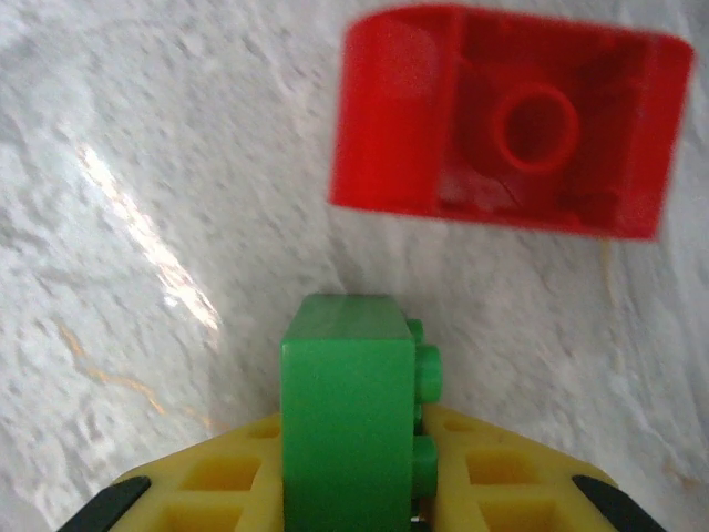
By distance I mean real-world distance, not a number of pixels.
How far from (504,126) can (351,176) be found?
0.026 metres

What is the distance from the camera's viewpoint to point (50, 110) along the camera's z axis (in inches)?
3.27

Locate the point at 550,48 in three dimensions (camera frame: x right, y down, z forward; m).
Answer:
(0.030, -0.034, 0.067)

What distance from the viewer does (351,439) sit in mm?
65

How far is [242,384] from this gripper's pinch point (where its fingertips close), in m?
0.028

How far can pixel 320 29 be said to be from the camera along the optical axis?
83mm

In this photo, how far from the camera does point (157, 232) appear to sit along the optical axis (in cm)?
8.8

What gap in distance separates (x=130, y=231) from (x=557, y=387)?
0.325ft

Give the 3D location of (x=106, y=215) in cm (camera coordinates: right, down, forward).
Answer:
(-5.0, -1.0, 8.7)

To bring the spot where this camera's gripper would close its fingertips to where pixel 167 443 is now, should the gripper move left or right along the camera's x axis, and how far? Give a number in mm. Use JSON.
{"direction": "left", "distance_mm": 43}

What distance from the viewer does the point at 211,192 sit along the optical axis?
0.087m

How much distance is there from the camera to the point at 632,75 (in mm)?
67

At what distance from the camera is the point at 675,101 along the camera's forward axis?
7.0 cm

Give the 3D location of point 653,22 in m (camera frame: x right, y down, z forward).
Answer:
(0.060, -0.049, 0.086)

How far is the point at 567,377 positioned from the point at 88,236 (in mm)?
108

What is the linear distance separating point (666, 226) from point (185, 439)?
0.116 m

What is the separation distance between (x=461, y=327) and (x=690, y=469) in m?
0.069

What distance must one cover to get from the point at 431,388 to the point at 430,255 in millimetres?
29

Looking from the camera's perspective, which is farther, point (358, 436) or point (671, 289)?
point (671, 289)

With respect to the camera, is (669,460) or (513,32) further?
(669,460)

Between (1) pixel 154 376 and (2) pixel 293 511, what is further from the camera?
(1) pixel 154 376

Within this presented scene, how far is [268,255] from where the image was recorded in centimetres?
9.0

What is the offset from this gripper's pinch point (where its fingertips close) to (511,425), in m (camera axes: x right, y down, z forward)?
(0.035, 0.001, 0.006)

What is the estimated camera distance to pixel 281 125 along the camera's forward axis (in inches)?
3.38

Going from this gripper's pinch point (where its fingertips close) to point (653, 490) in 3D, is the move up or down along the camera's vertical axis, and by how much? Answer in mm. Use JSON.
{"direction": "down", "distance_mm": 19}
